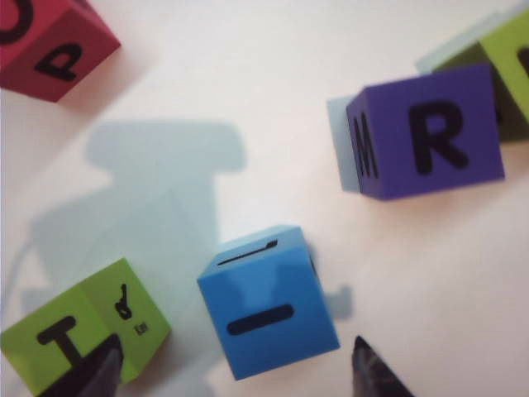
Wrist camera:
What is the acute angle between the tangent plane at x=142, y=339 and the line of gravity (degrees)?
0°
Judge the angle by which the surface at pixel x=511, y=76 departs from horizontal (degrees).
3°
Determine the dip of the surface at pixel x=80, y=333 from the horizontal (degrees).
1°
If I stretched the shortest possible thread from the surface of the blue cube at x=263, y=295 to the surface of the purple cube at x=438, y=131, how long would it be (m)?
0.036 m
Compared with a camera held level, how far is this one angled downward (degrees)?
83°
